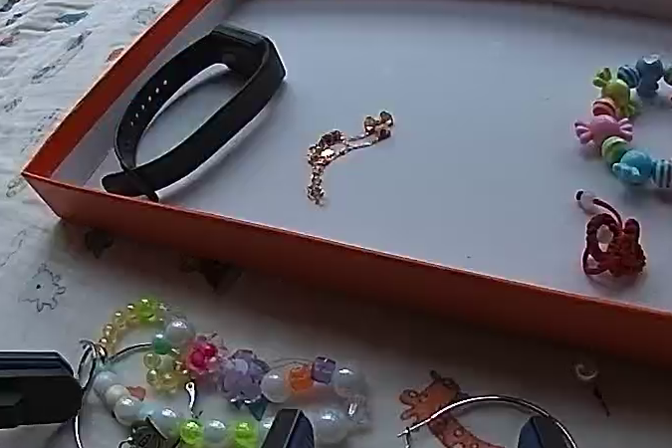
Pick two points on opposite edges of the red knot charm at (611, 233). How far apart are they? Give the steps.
True size: about 2.3 cm
Edge pixels: (610, 206), (615, 279)
Size in the image = sqrt((615 - 610)^2 + (279 - 206)^2) = 73 px
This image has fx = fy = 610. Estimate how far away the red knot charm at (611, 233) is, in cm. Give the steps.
Depth = focal length * true size / size in the image = 610 * 2.3 / 73 = 19.2 cm
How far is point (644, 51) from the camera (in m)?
0.243
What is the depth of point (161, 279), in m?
0.213
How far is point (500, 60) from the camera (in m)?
0.252
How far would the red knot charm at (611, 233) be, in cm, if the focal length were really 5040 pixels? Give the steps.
Depth = focal length * true size / size in the image = 5040 * 2.3 / 73 = 158.8 cm
